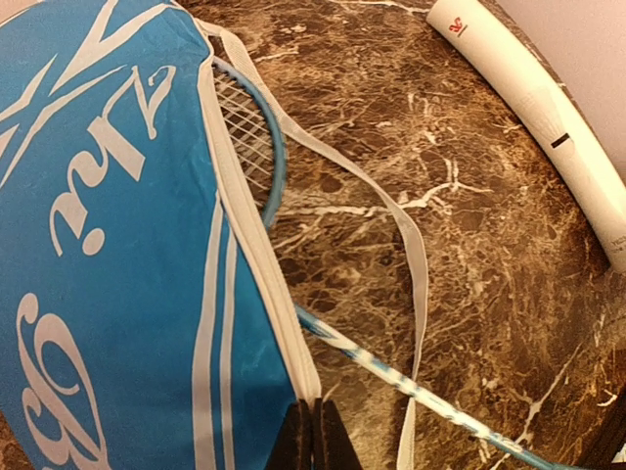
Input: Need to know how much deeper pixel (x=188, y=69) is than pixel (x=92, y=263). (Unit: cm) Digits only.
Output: 4.4
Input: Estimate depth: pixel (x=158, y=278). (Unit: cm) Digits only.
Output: 15.9
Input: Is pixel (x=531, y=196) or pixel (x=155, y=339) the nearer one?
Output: pixel (x=155, y=339)
